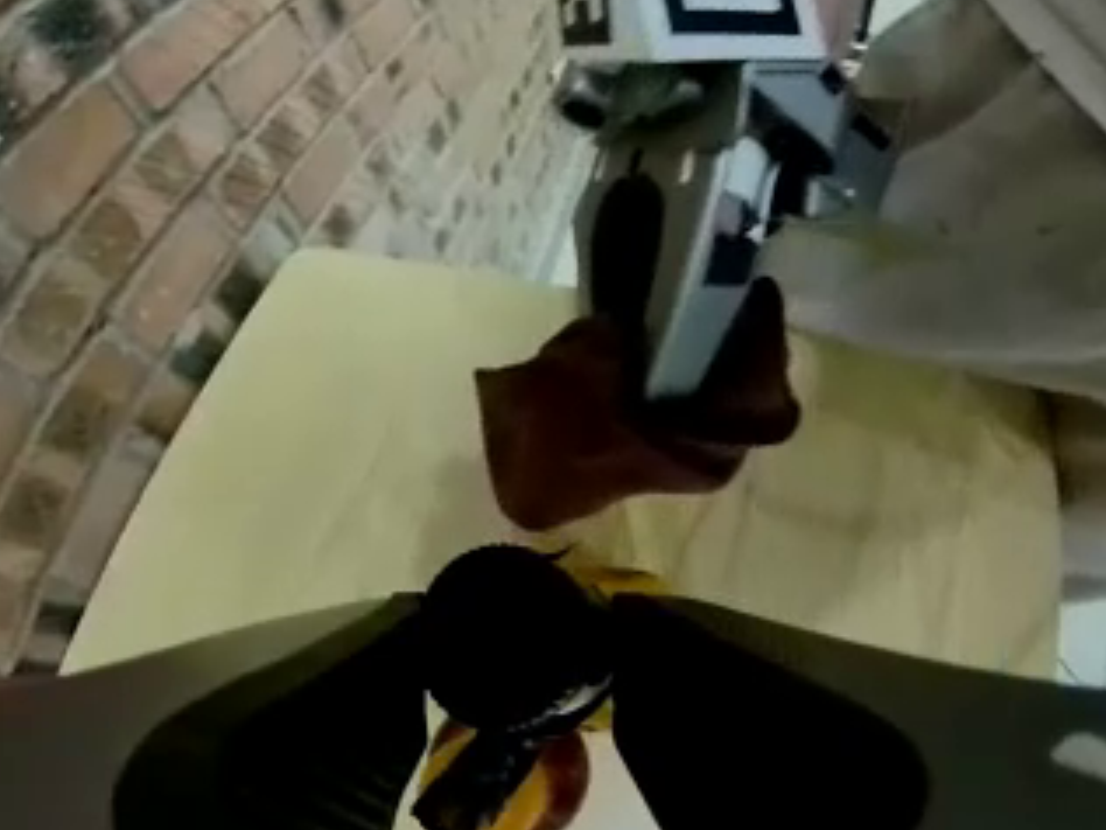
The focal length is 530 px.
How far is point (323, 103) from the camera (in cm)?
47.9
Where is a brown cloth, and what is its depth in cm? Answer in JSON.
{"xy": [579, 443], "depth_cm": 19.4}
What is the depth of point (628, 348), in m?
0.198
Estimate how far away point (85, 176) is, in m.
0.276
